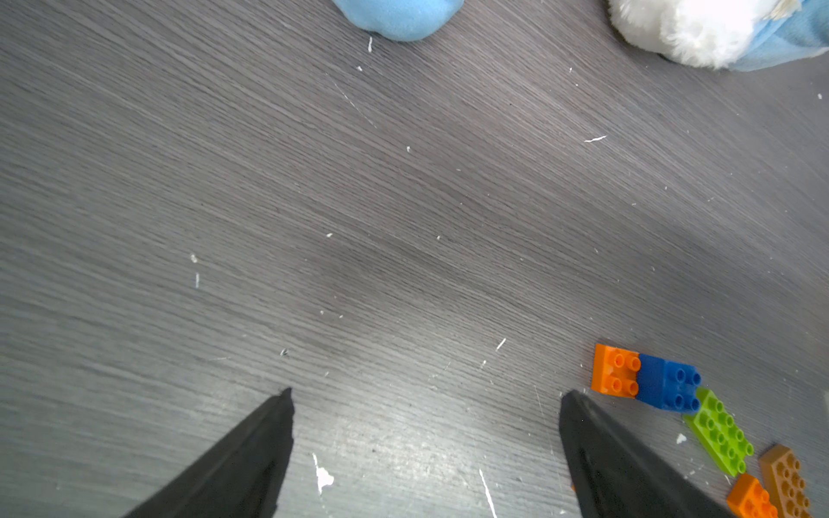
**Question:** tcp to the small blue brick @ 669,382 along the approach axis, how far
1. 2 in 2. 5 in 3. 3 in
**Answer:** 3

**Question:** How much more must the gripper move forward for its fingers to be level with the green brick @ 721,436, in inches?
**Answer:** 3 in.

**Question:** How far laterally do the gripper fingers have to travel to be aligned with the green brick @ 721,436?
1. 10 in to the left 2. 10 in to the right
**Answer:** 2

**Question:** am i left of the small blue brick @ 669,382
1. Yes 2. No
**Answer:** 1

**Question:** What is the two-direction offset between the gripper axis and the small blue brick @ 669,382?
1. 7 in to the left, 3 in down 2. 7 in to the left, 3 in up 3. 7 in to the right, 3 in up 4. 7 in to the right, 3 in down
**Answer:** 4

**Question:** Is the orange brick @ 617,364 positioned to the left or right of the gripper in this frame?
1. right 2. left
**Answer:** 1

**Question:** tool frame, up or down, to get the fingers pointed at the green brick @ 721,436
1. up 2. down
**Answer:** 2

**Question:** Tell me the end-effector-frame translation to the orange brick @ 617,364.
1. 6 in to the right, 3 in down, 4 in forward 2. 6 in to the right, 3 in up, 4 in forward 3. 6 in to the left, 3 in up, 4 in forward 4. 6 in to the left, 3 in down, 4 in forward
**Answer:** 1

